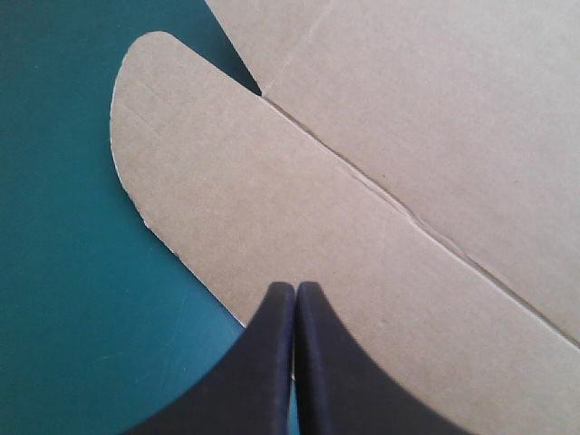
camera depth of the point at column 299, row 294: 11 centimeters
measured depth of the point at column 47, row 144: 28 centimeters
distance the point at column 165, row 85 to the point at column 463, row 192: 20 centimeters
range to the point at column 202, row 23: 32 centimeters
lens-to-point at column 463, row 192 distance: 25 centimeters
